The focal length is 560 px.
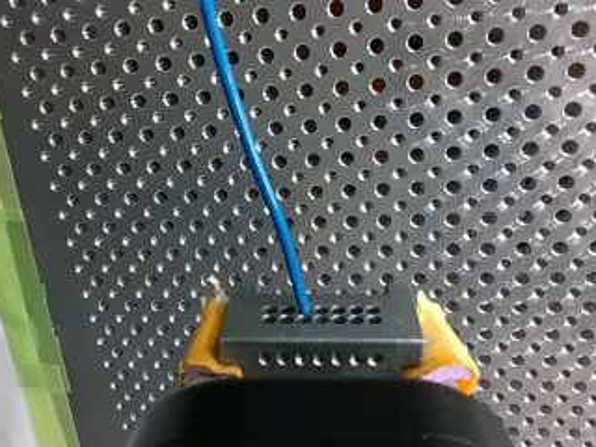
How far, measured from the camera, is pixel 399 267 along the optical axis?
1.147ft

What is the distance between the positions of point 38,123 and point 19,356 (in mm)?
191

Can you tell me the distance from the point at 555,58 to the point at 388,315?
22.9cm

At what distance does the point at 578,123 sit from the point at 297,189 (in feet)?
0.519

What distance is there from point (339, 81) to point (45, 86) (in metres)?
0.176

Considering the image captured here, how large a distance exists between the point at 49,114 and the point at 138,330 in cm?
16.0

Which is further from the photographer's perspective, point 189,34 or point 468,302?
point 468,302

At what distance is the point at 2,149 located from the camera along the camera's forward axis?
1.201 ft

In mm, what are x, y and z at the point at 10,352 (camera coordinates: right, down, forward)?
(-222, 100, 439)

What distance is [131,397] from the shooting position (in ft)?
1.429

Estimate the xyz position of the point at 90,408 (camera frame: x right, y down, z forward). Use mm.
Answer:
(-164, 147, 447)

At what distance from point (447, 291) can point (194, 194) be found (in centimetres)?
17.1

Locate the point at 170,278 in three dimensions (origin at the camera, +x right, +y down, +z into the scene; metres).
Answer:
(-0.086, 0.037, 0.382)

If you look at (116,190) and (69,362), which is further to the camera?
(69,362)

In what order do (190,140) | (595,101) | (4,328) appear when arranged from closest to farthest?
1. (595,101)
2. (190,140)
3. (4,328)

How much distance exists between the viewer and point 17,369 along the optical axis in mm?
444

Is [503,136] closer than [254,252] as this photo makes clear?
Yes

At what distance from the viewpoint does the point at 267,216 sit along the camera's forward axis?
1.147 ft

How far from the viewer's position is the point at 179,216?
14.25 inches

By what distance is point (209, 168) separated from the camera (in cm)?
34.4

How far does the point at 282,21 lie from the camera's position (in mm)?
303

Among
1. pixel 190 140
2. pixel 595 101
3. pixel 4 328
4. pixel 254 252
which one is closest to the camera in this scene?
pixel 595 101

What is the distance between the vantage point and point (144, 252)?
1.250 feet
